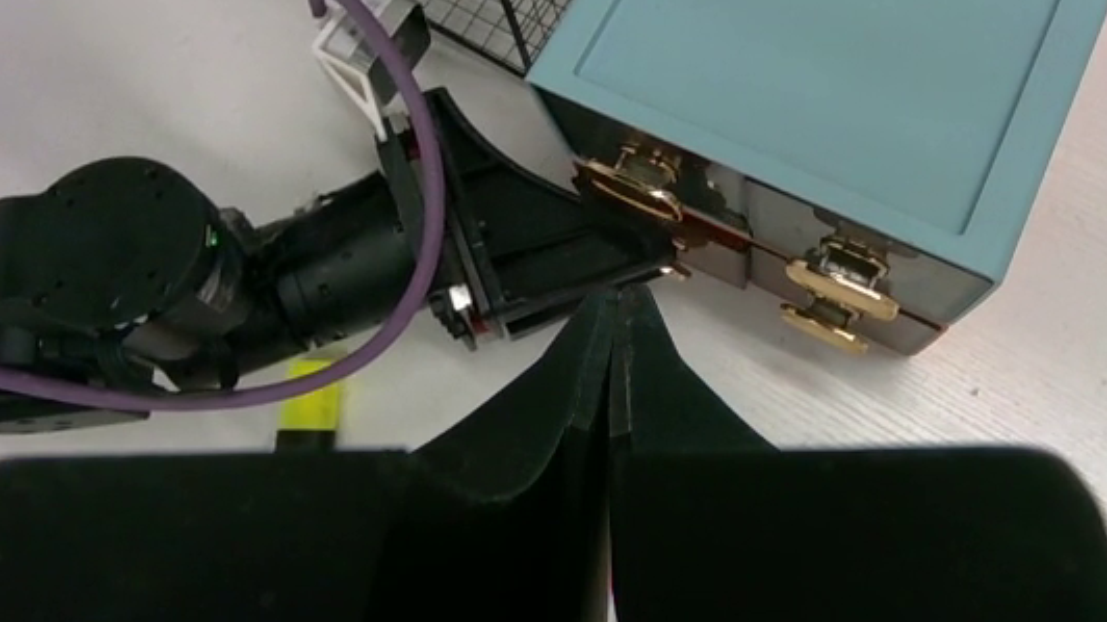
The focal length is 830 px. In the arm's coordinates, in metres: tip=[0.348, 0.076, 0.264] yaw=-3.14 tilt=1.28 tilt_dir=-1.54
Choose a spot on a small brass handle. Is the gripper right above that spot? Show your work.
Small brass handle: at (793, 315)
Going straight down, the gripper lands at: (701, 450)
Error right in the picture: about 0.042 m
Error up in the picture: about 0.048 m
Picture right, in the arm's axes = (cos(yaw), sin(yaw)) = (cos(-3.14), sin(-3.14)) = (-1.000, -0.002)
Picture up, in the arm's axes = (-sin(yaw), cos(yaw)) = (0.002, -1.000)
Move = error right * picture right + error up * picture up = 0.042 * (-1.000, -0.002) + 0.048 * (0.002, -1.000) = (-0.042, -0.048) m
New position = tip + move = (0.348, 0.076) + (-0.042, -0.048) = (0.306, 0.028) m
Distance to move = sqrt((-0.042)^2 + (-0.048)^2) = 0.064 m
Lined up (within 0.02 m)? 0.064 >= 0.02, so no
